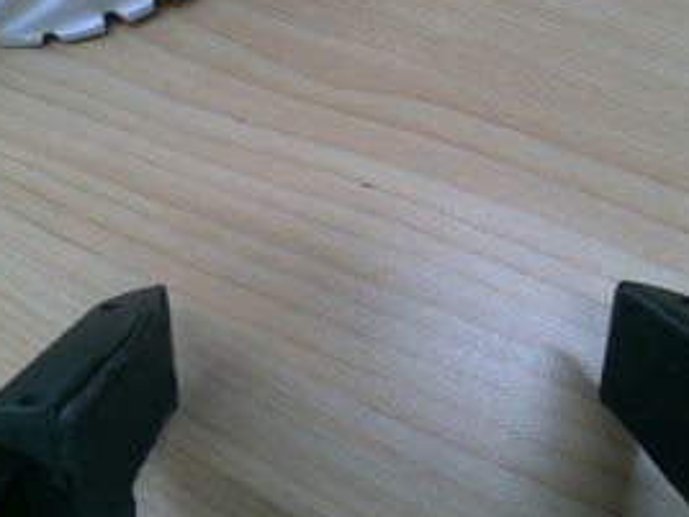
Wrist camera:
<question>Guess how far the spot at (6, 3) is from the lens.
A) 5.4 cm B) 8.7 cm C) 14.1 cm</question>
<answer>C</answer>
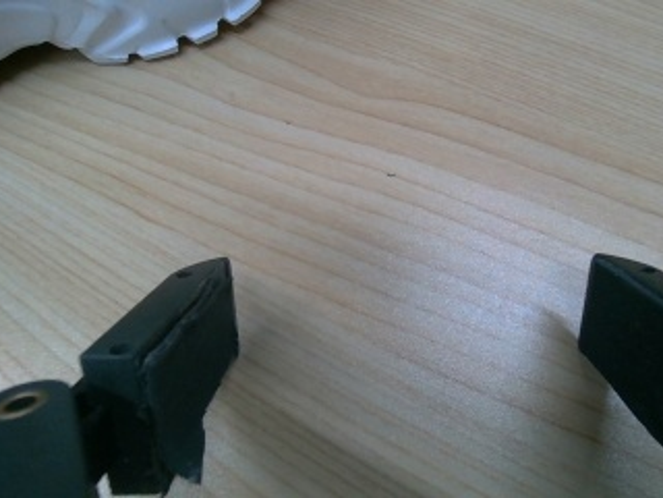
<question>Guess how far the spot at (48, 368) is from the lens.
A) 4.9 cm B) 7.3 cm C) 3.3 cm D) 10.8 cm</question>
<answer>D</answer>
